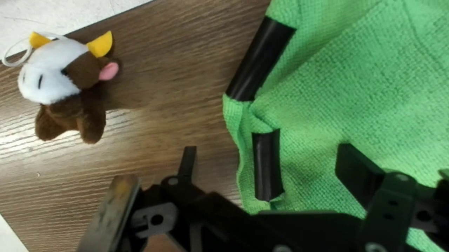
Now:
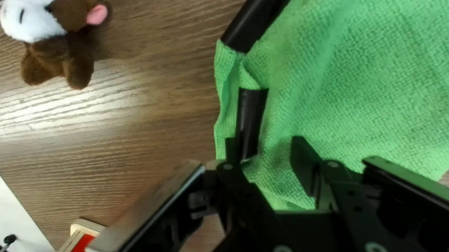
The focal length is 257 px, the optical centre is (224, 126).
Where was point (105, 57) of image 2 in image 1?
[115, 107]
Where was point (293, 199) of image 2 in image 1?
hidden
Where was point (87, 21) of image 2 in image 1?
[100, 77]
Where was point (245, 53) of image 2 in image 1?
[251, 101]
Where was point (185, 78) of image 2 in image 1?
[194, 124]
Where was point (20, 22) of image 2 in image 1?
[39, 87]
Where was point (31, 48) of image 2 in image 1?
[48, 110]
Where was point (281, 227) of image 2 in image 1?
on the gripper
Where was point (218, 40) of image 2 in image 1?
[224, 94]
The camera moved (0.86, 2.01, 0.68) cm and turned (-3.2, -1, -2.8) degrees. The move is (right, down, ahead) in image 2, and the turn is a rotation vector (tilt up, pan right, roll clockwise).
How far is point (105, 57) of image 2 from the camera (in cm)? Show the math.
Match in image 1: (115, 107)
Lens distortion: small
Corrected for the turn = (115, 107) rotated by (3.2, 1, 2.8) degrees = (121, 87)
Shift in y = 87 − 57 = 30 px
Pixels from centre = 87 − 126 = -39 px
Depth = (focal length × move down − pixels from centre × move ahead) ÷ shift = (257 × 2.01 − (-39) × 0.68) ÷ 30 = (516.57 − (-26.52)) ÷ 30 = 543.09 ÷ 30 = 18.1 cm
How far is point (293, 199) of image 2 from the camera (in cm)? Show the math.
Match in image 1: hidden, so can't triangulate
Estimated depth ≈ 17.1 cm
